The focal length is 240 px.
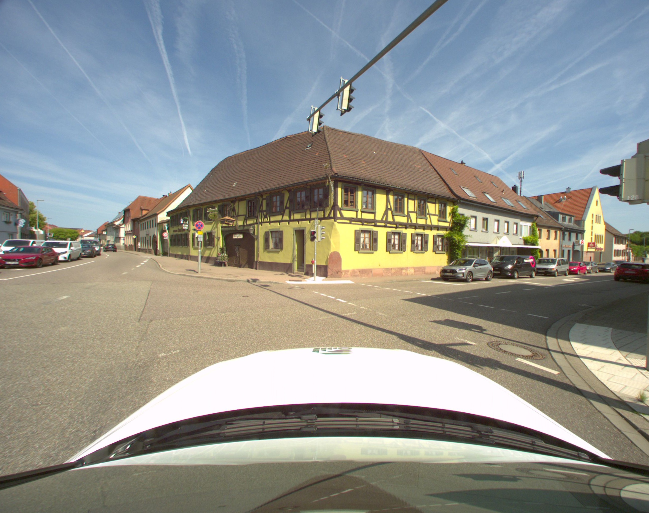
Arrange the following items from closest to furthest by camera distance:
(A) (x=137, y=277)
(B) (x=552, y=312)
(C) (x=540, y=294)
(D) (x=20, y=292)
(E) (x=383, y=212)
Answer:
(B) (x=552, y=312) → (D) (x=20, y=292) → (C) (x=540, y=294) → (A) (x=137, y=277) → (E) (x=383, y=212)

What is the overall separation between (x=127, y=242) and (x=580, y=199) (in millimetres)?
94060

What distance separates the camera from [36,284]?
31.7ft

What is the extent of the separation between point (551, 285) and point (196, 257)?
29.9 m

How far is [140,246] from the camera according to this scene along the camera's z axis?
154 ft

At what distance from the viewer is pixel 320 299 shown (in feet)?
27.4

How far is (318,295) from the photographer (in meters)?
9.21

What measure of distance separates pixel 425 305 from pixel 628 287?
1845 cm

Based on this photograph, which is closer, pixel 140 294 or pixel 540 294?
pixel 140 294

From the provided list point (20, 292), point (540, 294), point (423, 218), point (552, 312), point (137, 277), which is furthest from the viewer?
point (423, 218)

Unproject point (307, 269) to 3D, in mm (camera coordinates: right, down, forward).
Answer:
(-1476, 963, 16884)

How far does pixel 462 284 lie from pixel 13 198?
60.3 metres

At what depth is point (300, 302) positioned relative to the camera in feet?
25.1

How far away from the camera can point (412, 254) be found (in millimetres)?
18807

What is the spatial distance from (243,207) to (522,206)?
29.1 metres

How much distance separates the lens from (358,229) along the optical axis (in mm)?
16432

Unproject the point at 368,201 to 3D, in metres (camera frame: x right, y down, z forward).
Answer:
(2.66, -3.62, 16.53)

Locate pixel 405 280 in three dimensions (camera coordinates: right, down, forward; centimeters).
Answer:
(504, 167, 1599)

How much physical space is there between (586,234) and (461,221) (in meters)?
29.3

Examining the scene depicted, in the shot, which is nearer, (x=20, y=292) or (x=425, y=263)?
(x=20, y=292)

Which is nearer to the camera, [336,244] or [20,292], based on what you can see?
[20,292]

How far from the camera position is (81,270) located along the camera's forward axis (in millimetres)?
15598

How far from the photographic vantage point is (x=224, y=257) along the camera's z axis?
81.1 ft
